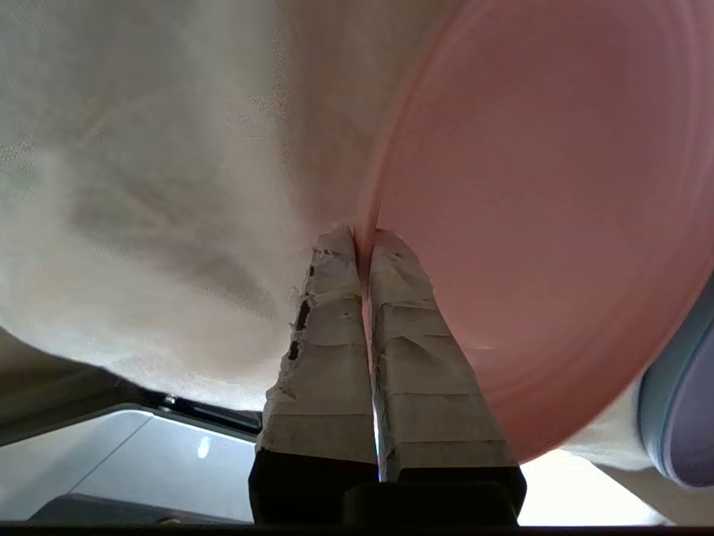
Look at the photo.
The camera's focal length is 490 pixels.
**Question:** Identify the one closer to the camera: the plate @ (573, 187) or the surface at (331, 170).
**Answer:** Pretty sure it's the surface at (331, 170).

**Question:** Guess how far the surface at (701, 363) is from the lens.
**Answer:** It's roughly 13.7 inches from the lens.

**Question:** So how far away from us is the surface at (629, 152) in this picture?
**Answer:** 8.4 inches from the camera.

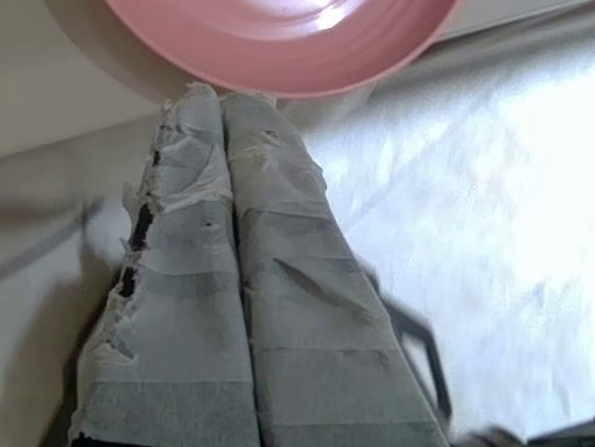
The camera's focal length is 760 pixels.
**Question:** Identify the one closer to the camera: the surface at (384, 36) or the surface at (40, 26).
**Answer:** Pretty sure it's the surface at (40, 26).

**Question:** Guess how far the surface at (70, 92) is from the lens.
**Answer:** It's roughly 12.6 inches from the lens.

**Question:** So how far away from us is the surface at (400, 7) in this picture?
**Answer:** 15.0 inches from the camera.

